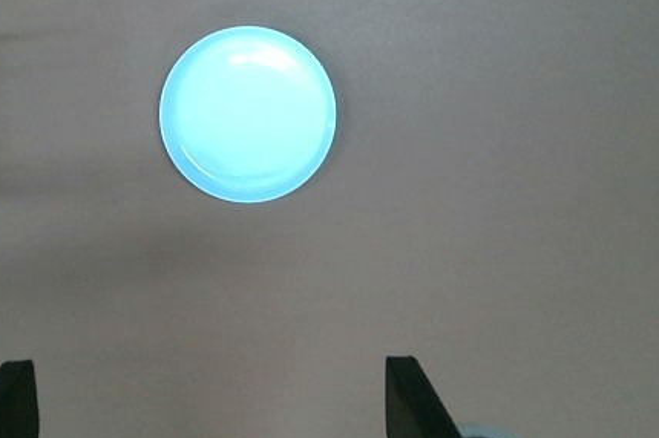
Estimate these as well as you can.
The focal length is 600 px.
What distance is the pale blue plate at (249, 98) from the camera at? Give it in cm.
approx. 63.0 cm

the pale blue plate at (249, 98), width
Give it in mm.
approx. 183 mm

